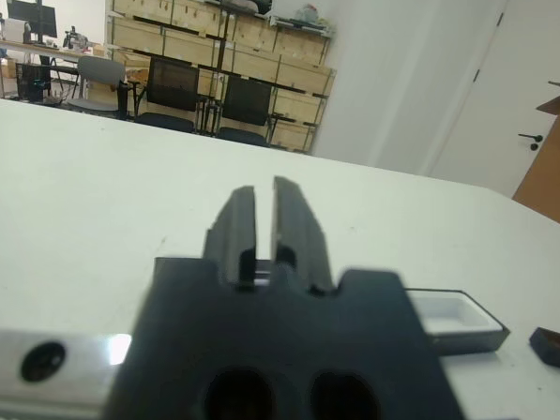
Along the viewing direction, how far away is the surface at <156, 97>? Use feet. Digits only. 6.9
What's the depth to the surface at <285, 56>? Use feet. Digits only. 7.8
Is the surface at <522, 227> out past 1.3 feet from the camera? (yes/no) Yes
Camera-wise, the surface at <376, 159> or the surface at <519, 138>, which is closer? surface at <519, 138>
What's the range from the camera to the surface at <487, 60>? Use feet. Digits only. 7.7
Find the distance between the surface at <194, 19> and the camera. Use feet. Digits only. 7.5
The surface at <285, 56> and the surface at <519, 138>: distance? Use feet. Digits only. 6.0
